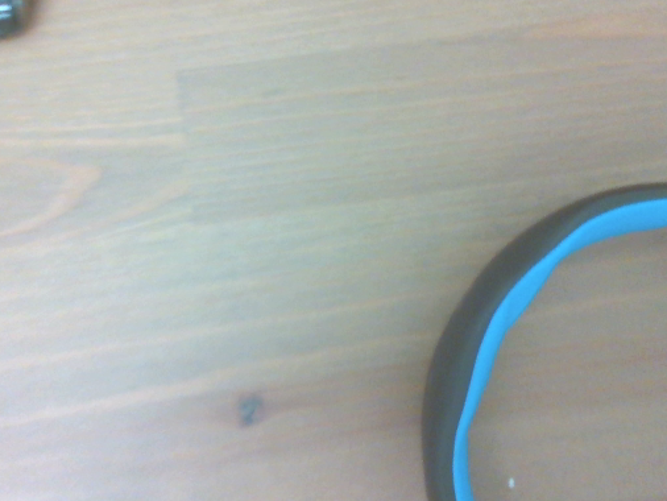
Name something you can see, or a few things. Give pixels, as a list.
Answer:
- curved blue headband (473, 363)

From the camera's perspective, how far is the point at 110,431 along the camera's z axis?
0.236 meters

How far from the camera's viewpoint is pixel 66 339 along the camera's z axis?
0.241 metres

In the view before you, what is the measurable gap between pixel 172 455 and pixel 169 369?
0.081 feet

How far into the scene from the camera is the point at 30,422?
0.235 metres

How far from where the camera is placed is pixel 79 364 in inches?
9.43

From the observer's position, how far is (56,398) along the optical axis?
0.778 ft

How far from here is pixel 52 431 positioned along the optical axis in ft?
0.771

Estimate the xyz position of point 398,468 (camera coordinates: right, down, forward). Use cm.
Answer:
(1.9, 6.5, 24.2)

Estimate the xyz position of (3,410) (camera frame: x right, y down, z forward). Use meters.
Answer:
(-0.096, 0.047, 0.235)

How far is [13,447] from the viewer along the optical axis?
23.3cm

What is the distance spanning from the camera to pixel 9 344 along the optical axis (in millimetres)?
239
